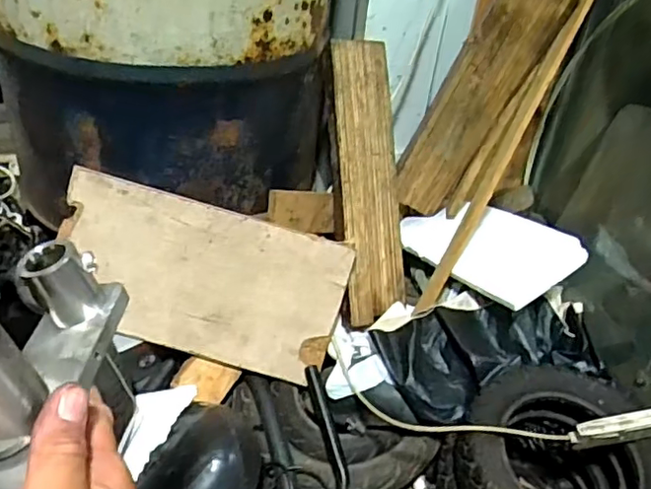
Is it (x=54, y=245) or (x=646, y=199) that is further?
(x=646, y=199)

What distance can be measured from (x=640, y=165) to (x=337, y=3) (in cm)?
60.1

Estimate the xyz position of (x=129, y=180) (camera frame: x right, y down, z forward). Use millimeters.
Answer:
(-303, -99, 946)

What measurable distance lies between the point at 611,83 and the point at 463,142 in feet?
1.366

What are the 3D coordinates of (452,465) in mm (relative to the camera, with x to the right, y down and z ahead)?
(172, 301, 830)

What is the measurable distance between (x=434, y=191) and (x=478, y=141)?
123 mm

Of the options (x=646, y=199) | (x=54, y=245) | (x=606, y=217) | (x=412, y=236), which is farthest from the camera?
(x=412, y=236)

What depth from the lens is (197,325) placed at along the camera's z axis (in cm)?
96.0

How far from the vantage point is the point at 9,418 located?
0.289m

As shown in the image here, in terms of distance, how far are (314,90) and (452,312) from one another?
43.6 centimetres

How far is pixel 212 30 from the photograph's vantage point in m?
0.839

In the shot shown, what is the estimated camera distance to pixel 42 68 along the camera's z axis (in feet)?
2.859

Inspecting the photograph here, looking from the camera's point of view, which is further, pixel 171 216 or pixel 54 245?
pixel 171 216

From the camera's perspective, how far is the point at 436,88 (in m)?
1.157

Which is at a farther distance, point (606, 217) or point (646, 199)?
point (606, 217)

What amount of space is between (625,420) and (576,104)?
82.3 cm

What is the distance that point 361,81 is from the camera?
1.029 meters

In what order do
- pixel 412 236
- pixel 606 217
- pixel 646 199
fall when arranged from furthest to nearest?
pixel 412 236 → pixel 606 217 → pixel 646 199

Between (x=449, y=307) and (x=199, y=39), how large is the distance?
0.540 metres

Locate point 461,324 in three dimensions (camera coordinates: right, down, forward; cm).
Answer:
(21.1, 12.5, 94.9)

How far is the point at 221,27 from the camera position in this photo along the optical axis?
0.841 m

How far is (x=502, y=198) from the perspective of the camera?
1227mm

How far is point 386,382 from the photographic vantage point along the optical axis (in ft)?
2.928
